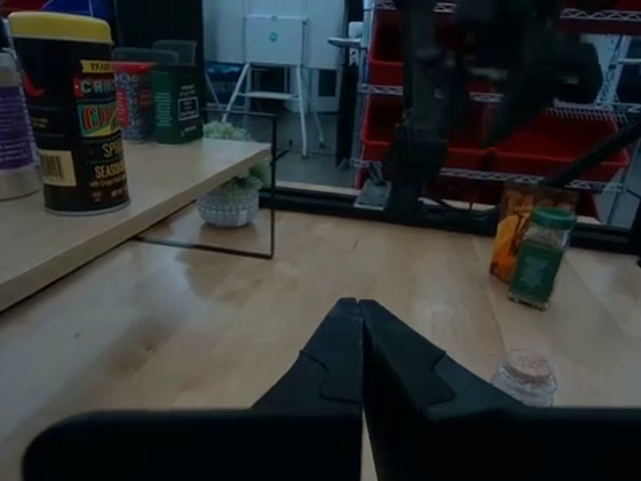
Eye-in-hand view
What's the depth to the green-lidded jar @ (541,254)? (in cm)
About 46 cm from the camera.
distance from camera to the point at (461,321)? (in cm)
The camera is 45 cm from the point at (461,321).
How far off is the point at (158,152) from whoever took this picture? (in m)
About 0.43 m from the camera.
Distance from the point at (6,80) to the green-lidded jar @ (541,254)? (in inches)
It's about 19 in.
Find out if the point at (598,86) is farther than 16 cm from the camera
Yes
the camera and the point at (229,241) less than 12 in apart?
No
